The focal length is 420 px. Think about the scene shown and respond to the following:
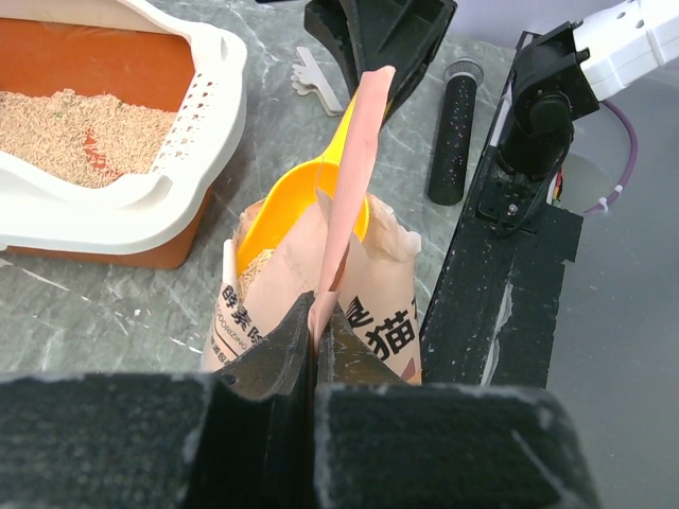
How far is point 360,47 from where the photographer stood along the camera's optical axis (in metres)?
0.250

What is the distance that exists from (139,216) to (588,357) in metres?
0.409

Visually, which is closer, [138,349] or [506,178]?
[138,349]

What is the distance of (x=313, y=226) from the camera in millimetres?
180

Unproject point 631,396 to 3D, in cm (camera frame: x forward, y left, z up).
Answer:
(36.5, -26.1, -12.3)

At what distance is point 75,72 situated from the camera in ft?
1.630

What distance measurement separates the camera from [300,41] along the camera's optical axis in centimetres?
62.9

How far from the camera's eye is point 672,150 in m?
0.523

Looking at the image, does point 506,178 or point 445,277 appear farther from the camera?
point 506,178

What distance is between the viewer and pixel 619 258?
0.438 meters

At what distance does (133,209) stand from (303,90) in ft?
1.105

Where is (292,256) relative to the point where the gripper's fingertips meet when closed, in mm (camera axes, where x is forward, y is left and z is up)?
(34, 14, 18)

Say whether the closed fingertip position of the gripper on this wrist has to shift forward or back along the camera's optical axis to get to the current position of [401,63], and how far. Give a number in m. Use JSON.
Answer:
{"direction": "forward", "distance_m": 0.102}

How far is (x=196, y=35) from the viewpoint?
0.417m

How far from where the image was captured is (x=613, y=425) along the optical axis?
35.2 centimetres

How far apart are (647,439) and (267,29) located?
69.8 cm

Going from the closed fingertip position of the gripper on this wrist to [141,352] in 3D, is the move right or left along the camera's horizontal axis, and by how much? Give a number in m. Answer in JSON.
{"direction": "left", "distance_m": 0.174}

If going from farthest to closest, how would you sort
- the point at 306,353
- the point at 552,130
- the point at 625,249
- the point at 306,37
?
the point at 306,37
the point at 625,249
the point at 552,130
the point at 306,353

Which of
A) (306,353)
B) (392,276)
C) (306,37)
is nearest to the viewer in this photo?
(306,353)

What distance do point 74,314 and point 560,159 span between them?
0.527 meters

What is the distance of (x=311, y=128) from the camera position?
20.94 inches

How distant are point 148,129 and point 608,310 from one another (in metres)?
0.550

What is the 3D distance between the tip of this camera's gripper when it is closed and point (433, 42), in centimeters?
19.8

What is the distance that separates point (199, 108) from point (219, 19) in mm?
367

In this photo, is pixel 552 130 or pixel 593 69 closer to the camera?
pixel 593 69

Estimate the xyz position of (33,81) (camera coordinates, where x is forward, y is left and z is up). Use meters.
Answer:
(0.512, 0.380, 0.220)

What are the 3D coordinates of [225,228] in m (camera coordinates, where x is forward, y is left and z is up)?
(0.450, 0.122, 0.031)
